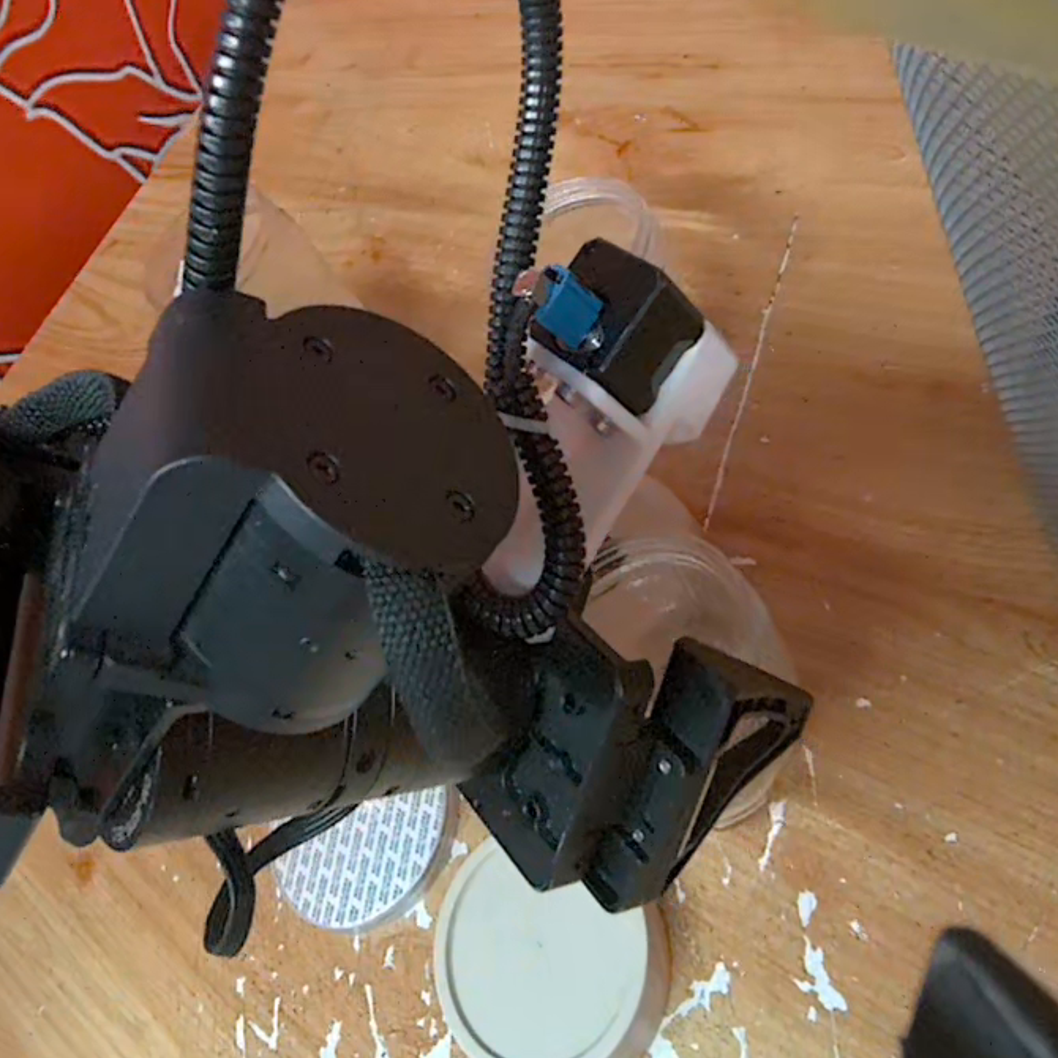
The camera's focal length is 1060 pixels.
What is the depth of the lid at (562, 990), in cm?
38.7
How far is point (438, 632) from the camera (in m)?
0.202
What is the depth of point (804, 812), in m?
0.361
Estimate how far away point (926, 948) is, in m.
0.324
